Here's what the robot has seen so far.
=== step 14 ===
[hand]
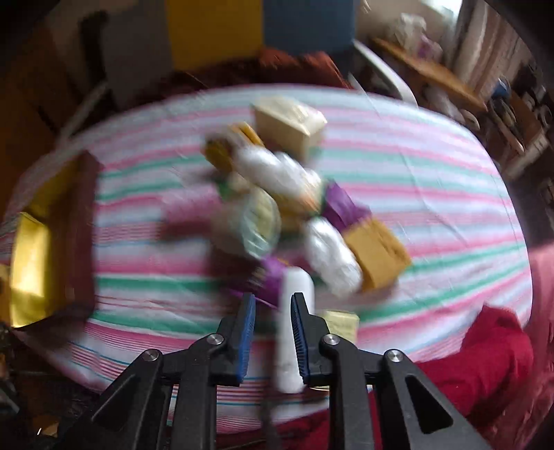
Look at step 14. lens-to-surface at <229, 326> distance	3.5 in
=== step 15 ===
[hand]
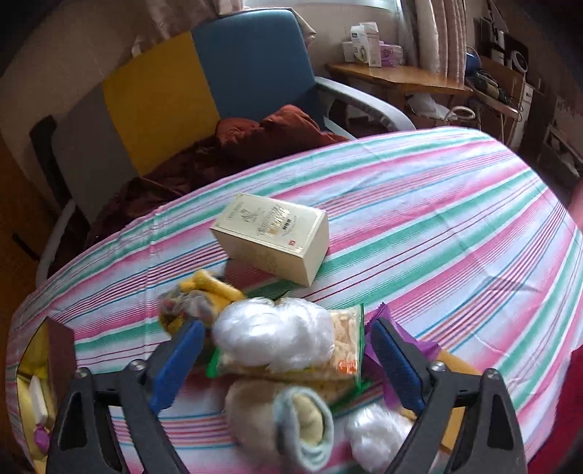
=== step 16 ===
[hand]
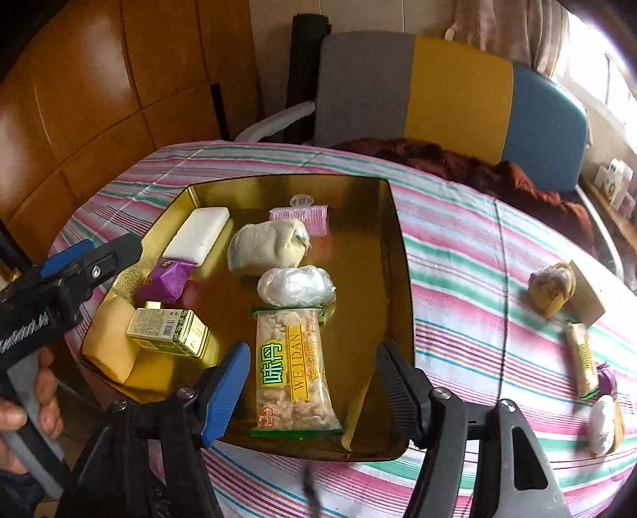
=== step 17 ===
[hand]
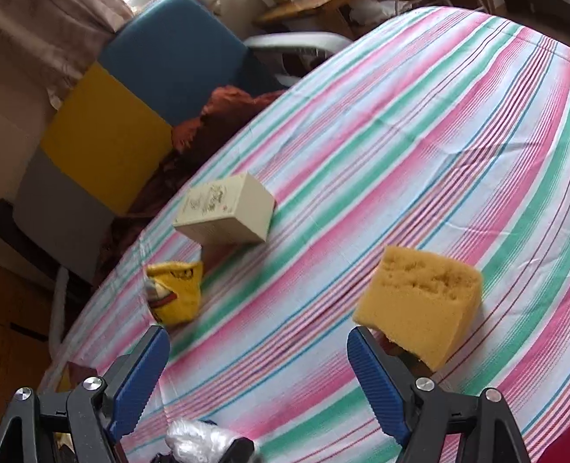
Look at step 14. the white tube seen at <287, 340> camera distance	6.4 in
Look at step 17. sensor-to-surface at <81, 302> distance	35.4 in
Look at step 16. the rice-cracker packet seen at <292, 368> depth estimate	6.3 in
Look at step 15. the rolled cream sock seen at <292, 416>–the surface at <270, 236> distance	5.2 in
